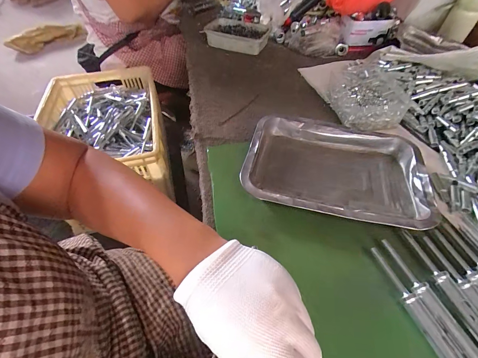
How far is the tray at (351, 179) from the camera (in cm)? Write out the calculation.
Endpoints: (239, 175), (440, 213)
Actual size ≈ 31.1 cm
Size in the image = √((440 - 239)² + (213 - 175)²) = 205 px
Focal length ≈ 250 px
Depth = focal length × actual size / size in the image = 250 × 31.1 / 205 = 37.9 cm
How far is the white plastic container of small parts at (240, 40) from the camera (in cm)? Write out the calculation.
Endpoints: (203, 30), (267, 41)
Actual size ≈ 19.7 cm
Size in the image = √((267 - 203)² + (41 - 30)²) = 65 px
Depth = focal length × actual size / size in the image = 250 × 19.7 / 65 = 75.8 cm
